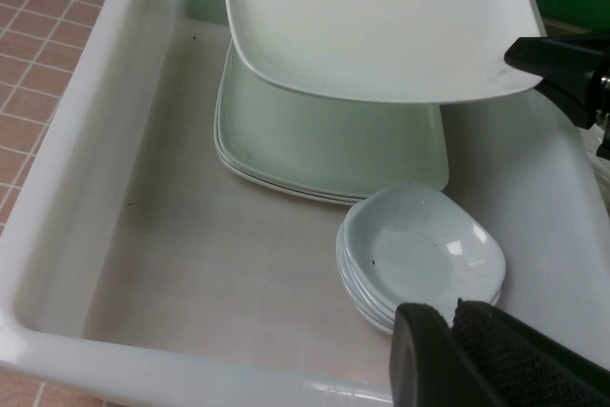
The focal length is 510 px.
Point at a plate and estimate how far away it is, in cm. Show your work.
Location: (322, 146)
Edge pixels: (216, 104), (447, 172)
Apparent size = sqrt((447 - 216)^2 + (172 - 104)^2) = 241 px
True size ≈ 24.0 cm
Depth = focal length * true size / apparent size = 510 * 24.0 / 241 = 50.8 cm
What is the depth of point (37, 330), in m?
0.306
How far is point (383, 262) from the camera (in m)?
0.455
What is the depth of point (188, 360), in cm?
26.9
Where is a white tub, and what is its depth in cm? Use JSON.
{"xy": [161, 300], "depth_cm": 43.3}
